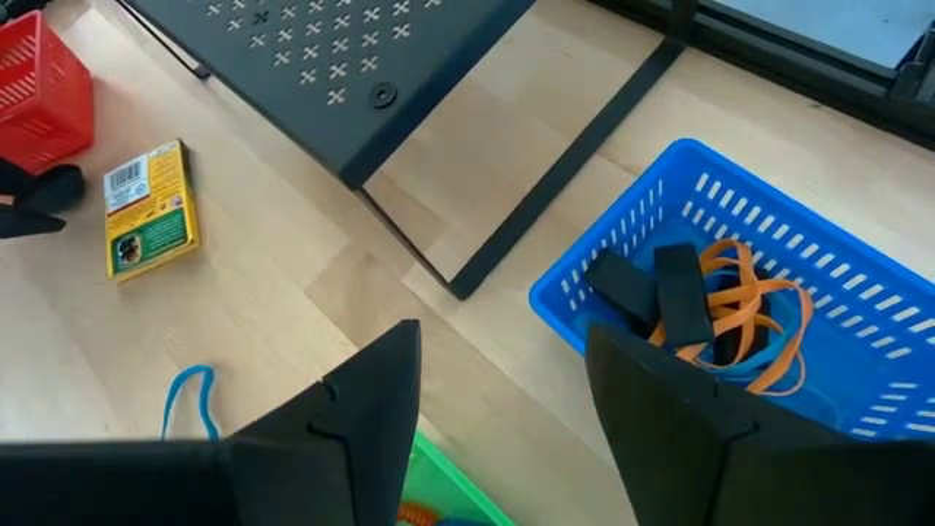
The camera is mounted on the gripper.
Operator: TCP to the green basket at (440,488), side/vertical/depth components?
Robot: 24 millimetres to the left / 143 millimetres down / 95 millimetres forward
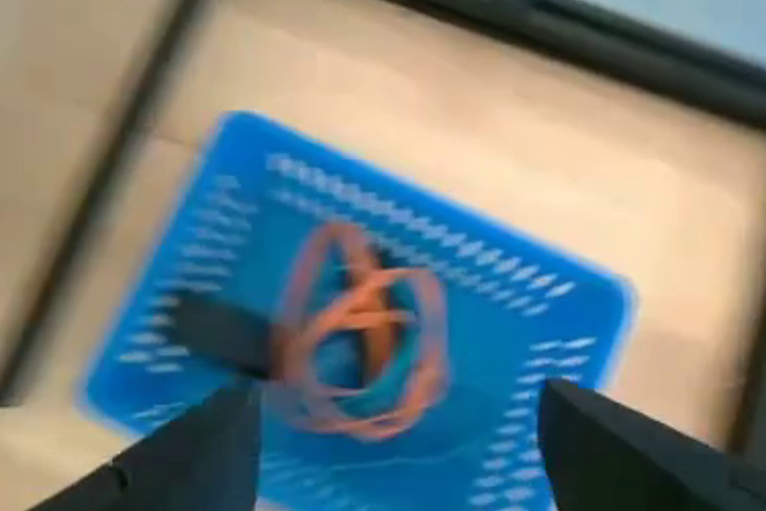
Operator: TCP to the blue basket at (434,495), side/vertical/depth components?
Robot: 23 millimetres to the right / 106 millimetres down / 116 millimetres forward
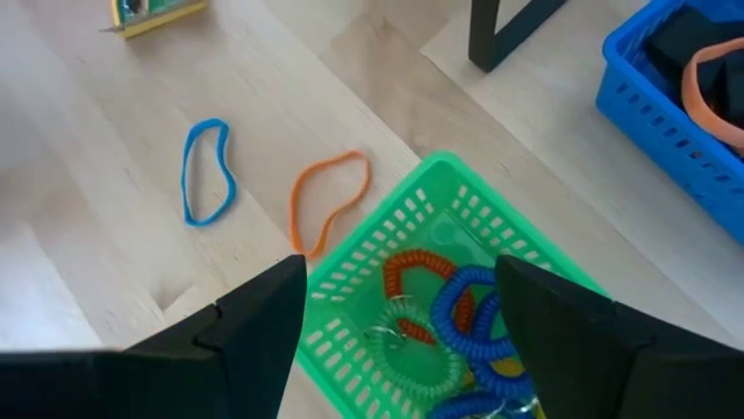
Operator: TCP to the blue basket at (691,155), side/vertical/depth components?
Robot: 135 millimetres to the right / 18 millimetres up / 72 millimetres forward
